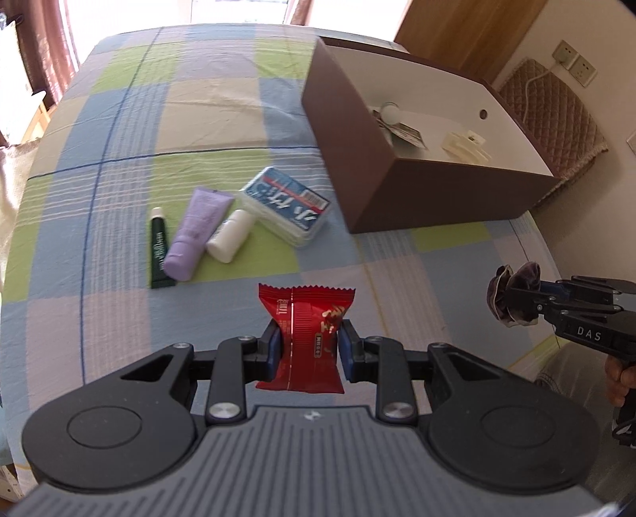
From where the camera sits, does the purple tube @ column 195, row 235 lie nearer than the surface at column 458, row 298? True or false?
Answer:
True
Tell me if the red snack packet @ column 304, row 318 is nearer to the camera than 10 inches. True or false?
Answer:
True
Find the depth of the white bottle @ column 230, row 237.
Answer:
About 261 millimeters
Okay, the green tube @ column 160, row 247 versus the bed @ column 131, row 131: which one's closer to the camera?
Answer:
The green tube
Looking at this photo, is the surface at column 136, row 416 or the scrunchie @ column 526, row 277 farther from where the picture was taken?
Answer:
The scrunchie @ column 526, row 277
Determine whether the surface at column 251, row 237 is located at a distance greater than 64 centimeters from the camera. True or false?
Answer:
False
